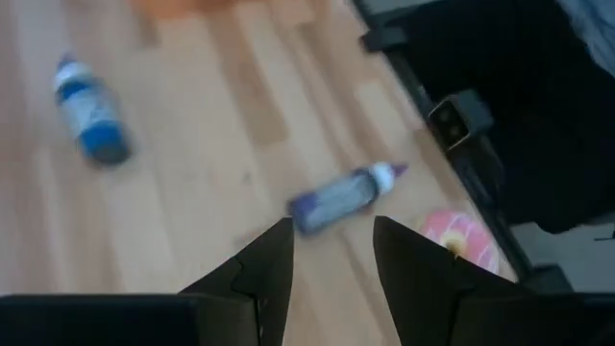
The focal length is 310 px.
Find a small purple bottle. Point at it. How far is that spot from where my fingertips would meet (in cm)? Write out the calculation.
Where the fingertips would meet: pixel (338, 230), depth: about 11.0 cm
Small purple bottle: pixel (338, 200), depth: about 26.0 cm
Ahead = object depth - fingertip depth = 26.0 - 11.0 = 15.0 cm
Right of the fingertips: about 1.4 cm
Down from the fingertips: about 0.1 cm
Total distance = sqrt(ahead^2 + right^2 + down^2) = sqrt(15.0^2 + 1.4^2 + 0.1^2) = 15.1 cm
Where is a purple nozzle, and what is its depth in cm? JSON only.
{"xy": [400, 167], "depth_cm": 29.7}
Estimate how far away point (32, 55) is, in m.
0.312
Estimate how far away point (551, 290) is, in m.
0.279
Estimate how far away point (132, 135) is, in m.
0.294
